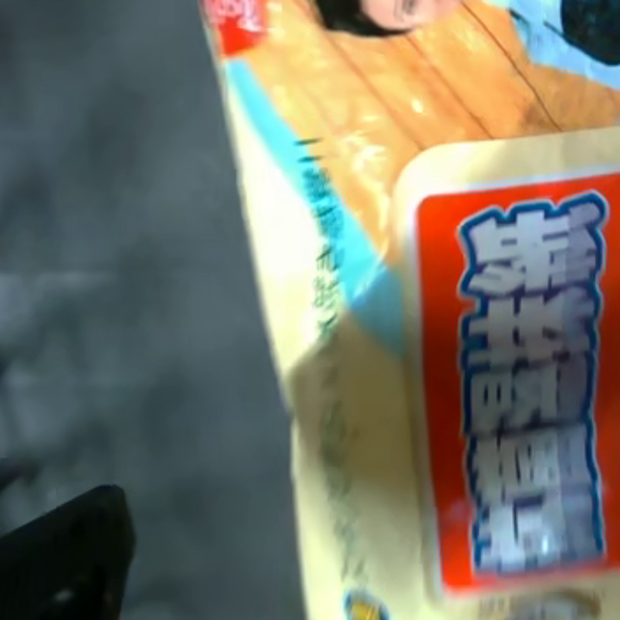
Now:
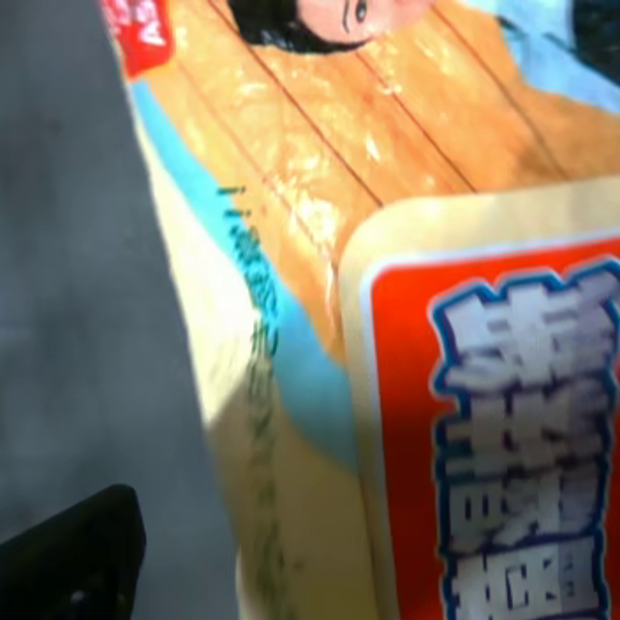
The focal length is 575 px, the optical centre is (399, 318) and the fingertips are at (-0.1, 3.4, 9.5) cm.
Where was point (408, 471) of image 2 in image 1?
[439, 362]
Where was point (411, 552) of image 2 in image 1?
[441, 430]
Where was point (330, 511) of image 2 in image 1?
[380, 391]
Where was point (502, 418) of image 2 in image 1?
[512, 317]
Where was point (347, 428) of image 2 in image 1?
[395, 321]
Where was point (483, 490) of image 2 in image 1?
[497, 379]
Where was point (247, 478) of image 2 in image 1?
[313, 367]
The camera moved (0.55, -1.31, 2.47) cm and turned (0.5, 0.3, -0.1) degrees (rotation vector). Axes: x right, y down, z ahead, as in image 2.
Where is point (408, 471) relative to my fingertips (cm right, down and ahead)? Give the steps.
Match in image 1: (439, 362)
Lens distortion: small
With the camera's turn undone = (439, 362) rotated by (-0.5, -0.3, 0.1) degrees = (436, 367)
Parallax in y = 367 − 471 = -104 px
Pixels from centre = 367 − 318 = 49 px
Depth = (focal length × move down − pixels from centre × move ahead) / parallax = (575 × (-1.31) − 49 × 2.47) / (-104) = (-753.25 − 121.03) / (-104) = -874.28 / (-104) = 8.4 cm
Right of the camera = (x − centre x) × depth / focal length = (408 − 399) × 8.4 / 575 = 0.1 cm
Down from the camera = (y − centre y) × depth / focal length = (471 − 318) × 8.4 / 575 = 2.2 cm
Offset = (right, down, depth) − fingertips = (0.1, 2.2, 8.4) − (-0.1, 3.4, 9.5) = (0.2, -1.2, -1.1) cm
Would the fingertips close on that exact spot? maybe
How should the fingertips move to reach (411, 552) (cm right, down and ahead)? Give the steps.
Match in image 1: (441, 430)
Lens distortion: small
With the camera's turn undone = (441, 430) rotated by (-0.5, -0.3, 0.1) degrees = (438, 435)
Parallax in y = 435 − 552 = -117 px
Pixels from centre = 435 − 318 = 117 px
Depth = (focal length × move down − pixels from centre × move ahead) / parallax = (575 × (-1.31) − 117 × 2.47) / (-117) = (-753.25 − 288.99) / (-117) = -1042.24 / (-117) = 8.9 cm
Right of the camera = (x − centre x) × depth / focal length = (411 − 399) × 8.9 / 575 = 0.2 cm
Down from the camera = (y − centre y) × depth / focal length = (552 − 318) × 8.9 / 575 = 3.6 cm
Offset = (right, down, depth) − fingertips = (0.2, 3.6, 8.9) − (-0.1, 3.4, 9.5) = (0.3, 0.2, -0.6) cm
Would the fingertips close on that exact spot? yes
